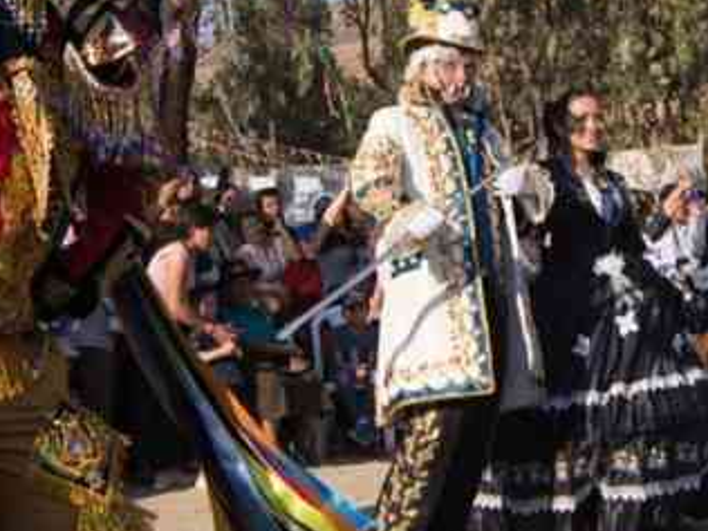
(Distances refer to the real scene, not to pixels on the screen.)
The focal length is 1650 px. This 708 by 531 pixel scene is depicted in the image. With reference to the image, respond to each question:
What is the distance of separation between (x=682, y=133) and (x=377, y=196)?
2204cm

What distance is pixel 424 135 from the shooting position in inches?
243

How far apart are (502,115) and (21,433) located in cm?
2134

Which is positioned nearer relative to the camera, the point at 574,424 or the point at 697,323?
the point at 574,424

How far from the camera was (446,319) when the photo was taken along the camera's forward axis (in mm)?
6068

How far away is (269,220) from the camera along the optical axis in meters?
11.4

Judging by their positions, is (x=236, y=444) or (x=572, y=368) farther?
(x=572, y=368)

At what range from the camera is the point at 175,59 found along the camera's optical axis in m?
13.5

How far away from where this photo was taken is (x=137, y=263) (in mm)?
4422

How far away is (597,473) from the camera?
264 inches

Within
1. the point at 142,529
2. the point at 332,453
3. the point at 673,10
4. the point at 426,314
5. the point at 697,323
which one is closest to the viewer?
the point at 142,529

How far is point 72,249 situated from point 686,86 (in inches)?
903

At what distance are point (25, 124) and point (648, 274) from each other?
369cm

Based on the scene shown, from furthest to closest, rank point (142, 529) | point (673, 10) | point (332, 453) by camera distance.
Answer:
1. point (673, 10)
2. point (332, 453)
3. point (142, 529)

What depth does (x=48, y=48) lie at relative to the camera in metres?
4.02

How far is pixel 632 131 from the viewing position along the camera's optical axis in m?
26.8

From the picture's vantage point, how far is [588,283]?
6880 mm

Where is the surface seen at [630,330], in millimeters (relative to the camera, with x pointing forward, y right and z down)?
(6780, 1148, 272)

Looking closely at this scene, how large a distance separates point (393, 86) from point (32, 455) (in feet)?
74.1

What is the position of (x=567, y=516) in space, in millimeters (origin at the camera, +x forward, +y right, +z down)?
(6704, 873, 1025)

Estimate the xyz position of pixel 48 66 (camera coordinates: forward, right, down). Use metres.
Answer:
(3.97, -0.72, -0.47)

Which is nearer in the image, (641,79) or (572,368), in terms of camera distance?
(572,368)

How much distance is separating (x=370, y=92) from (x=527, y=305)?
20.7m
